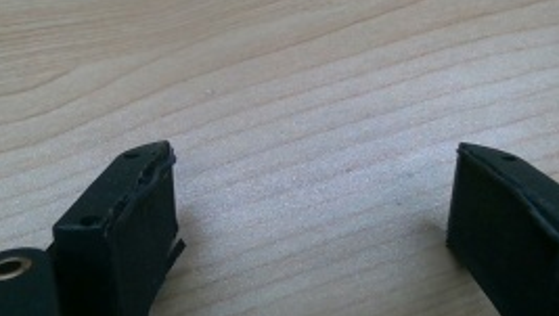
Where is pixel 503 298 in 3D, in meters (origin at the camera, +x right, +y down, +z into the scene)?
(0.041, 0.026, 0.086)

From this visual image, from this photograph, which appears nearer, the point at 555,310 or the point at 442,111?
the point at 555,310

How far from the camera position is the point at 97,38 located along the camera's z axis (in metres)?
0.164

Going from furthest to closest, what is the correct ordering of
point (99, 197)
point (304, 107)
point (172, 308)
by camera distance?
point (304, 107) → point (172, 308) → point (99, 197)

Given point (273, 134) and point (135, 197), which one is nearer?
point (135, 197)

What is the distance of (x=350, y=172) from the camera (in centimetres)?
15.4

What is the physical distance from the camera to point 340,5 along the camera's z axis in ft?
0.602

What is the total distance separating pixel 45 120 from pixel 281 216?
8.0 cm

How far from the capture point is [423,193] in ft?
0.495

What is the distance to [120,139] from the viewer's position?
0.461 feet

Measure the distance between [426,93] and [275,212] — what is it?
0.247 feet

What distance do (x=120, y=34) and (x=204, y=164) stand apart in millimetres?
67

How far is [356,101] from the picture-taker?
6.55 inches

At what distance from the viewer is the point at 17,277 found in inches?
2.51

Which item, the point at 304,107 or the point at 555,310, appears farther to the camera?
the point at 304,107

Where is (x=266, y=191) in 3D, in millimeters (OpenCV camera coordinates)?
(-4, 10, 140)

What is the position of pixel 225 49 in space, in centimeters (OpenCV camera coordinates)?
(-2.2, -4.3, 17.9)

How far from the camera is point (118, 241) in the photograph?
0.071m

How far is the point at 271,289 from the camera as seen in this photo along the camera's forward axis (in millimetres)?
127

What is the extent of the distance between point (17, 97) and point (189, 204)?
0.066 metres

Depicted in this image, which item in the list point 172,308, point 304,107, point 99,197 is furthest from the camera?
point 304,107

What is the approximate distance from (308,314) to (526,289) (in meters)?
0.061

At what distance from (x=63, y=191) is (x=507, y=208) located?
11.6cm
